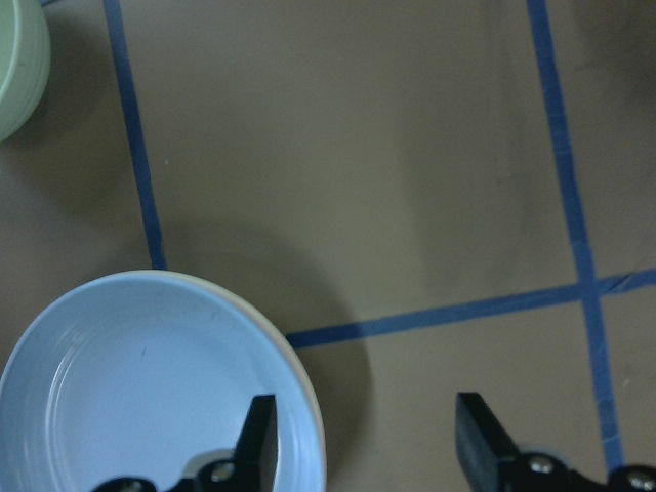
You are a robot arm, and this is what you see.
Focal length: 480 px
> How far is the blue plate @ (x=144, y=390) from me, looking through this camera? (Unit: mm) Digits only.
310
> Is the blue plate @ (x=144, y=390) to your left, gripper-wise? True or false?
True.
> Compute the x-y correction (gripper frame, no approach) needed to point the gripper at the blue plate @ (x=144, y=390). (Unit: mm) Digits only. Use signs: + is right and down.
-135, 50
